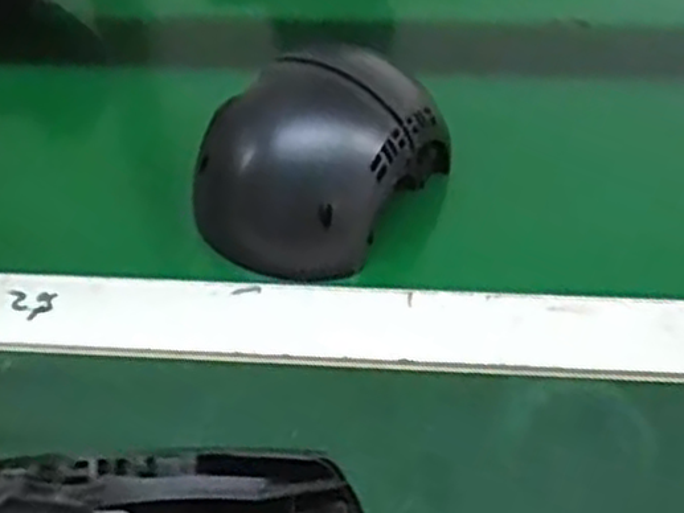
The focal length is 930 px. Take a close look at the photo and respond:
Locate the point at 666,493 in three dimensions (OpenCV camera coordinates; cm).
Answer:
(11.2, 8.2, 32.8)

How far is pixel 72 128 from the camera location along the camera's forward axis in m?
0.63

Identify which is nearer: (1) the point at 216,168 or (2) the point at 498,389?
(2) the point at 498,389

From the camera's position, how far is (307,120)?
0.41 m

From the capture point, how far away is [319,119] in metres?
0.41

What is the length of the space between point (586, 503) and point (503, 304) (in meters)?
0.09

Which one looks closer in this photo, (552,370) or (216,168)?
(552,370)

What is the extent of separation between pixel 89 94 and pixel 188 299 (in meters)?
0.29

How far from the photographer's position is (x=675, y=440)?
1.127 feet

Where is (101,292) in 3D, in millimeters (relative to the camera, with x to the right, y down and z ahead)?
(-104, 16, 397)

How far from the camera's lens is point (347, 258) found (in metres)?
0.41

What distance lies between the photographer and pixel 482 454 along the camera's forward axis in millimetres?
344

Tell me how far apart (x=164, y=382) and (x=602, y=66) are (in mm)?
336

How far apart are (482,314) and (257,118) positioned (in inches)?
5.16

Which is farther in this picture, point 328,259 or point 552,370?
point 328,259

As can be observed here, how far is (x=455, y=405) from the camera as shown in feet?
1.18

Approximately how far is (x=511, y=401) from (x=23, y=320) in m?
0.20

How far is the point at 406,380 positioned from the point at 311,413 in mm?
41

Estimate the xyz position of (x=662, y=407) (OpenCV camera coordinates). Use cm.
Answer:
(12.0, 5.7, 35.5)

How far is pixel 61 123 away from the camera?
2.042ft

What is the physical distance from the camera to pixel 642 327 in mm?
382
